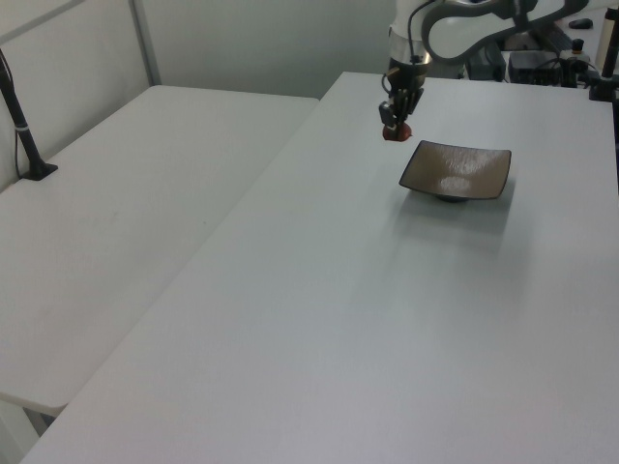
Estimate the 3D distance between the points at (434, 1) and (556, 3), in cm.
21.9
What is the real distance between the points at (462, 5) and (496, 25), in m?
0.07
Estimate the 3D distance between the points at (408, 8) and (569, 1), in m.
0.27
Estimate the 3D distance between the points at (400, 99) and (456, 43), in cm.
23.3
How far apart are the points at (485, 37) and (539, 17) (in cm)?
8.3
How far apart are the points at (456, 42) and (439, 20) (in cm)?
4.5
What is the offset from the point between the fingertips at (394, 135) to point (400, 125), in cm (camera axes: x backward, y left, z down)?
1.6, -1.2, -2.0
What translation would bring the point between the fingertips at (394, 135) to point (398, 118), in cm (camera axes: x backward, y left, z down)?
5.1, -0.3, -2.8
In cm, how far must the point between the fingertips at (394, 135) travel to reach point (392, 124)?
6.5
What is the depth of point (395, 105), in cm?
118.6
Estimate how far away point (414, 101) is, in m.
1.24
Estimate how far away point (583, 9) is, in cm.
89.7
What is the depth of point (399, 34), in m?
1.09
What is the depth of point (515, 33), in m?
0.93
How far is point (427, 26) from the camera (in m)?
0.98
